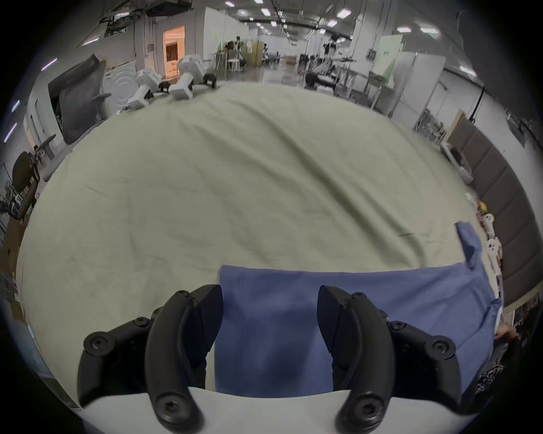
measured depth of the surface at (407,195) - 0.213m
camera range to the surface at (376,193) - 0.199m
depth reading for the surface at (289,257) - 0.135m
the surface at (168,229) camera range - 0.137m
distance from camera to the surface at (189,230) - 0.139m
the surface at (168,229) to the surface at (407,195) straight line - 0.351m
